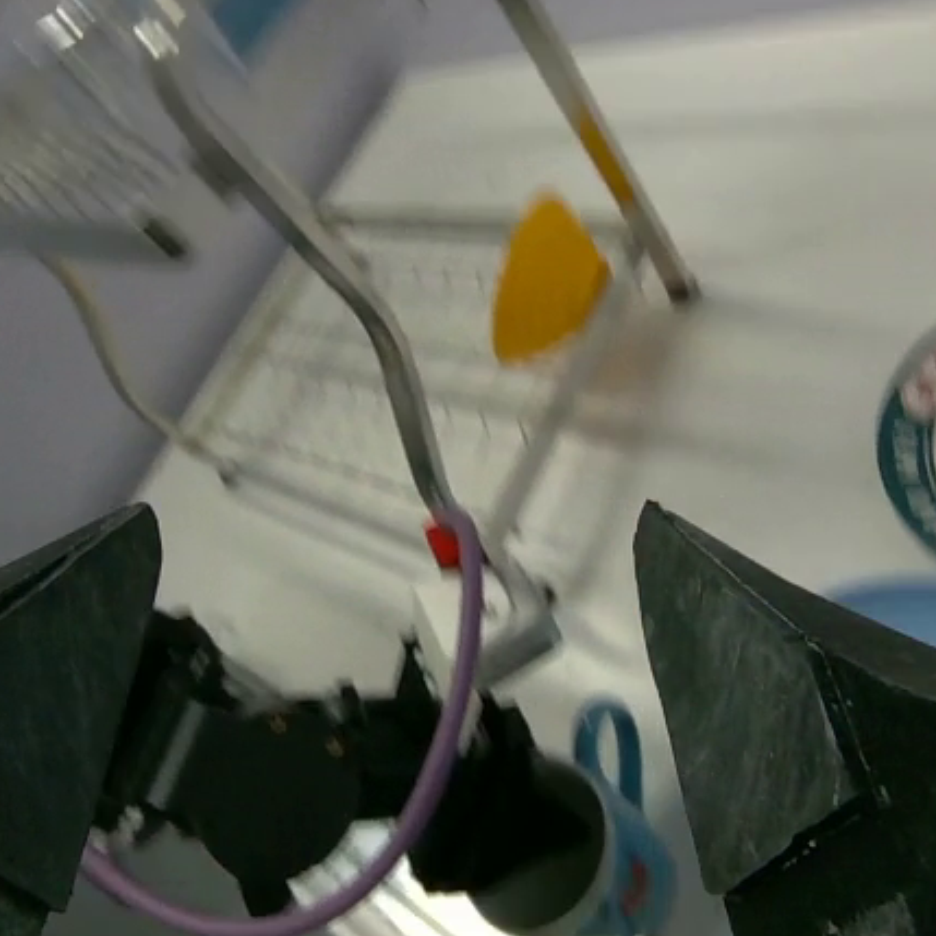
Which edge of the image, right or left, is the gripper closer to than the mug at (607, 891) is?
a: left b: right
a
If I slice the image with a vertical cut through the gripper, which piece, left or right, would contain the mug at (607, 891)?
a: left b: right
b
